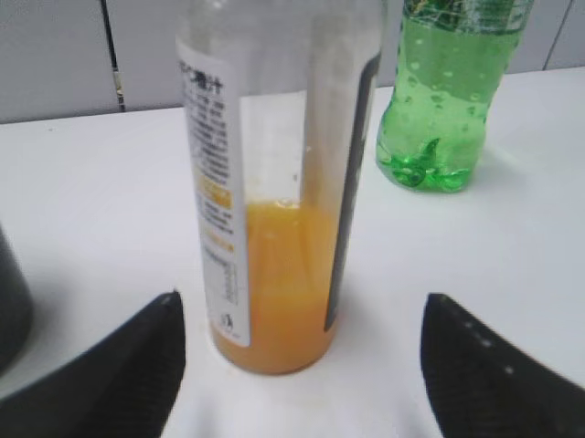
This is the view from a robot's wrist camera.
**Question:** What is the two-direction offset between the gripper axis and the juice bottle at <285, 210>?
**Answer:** Left: 0.5 centimeters, up: 2.9 centimeters

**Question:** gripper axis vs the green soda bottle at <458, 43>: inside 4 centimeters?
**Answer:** No

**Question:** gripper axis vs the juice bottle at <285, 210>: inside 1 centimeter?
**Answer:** No

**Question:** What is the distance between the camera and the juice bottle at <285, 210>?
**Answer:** Roughly 12.1 centimeters

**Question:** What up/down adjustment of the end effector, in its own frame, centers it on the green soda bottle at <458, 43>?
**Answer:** Up: 7.0 centimeters

